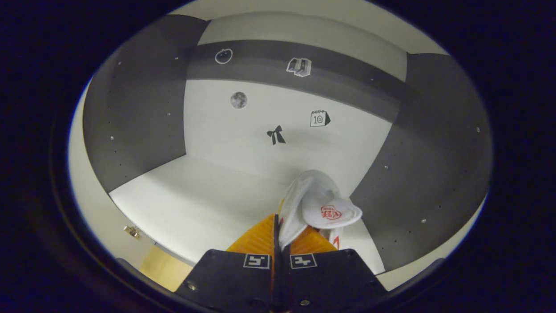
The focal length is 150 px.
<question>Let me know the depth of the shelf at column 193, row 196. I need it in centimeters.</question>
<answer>Around 22.4 centimeters.</answer>
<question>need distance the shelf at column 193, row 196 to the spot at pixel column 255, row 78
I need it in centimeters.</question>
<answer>Around 29.2 centimeters.</answer>
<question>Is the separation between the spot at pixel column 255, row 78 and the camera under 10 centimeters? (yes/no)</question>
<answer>No.</answer>
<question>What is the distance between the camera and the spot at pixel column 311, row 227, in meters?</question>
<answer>Around 0.115 meters.</answer>
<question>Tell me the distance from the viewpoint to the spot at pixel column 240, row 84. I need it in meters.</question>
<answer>Around 0.260 meters.</answer>
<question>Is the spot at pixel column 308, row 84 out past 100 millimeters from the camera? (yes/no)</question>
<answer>Yes.</answer>
